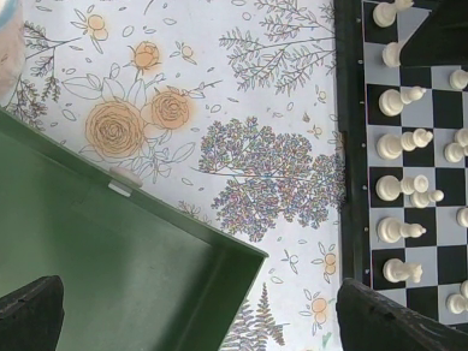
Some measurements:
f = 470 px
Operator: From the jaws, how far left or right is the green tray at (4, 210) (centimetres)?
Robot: Just about 12.1 cm left.
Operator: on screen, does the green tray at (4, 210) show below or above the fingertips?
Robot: In the photo, the green tray at (4, 210) is above the fingertips.
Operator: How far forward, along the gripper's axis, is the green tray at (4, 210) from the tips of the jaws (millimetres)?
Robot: About 112 mm, forward only.
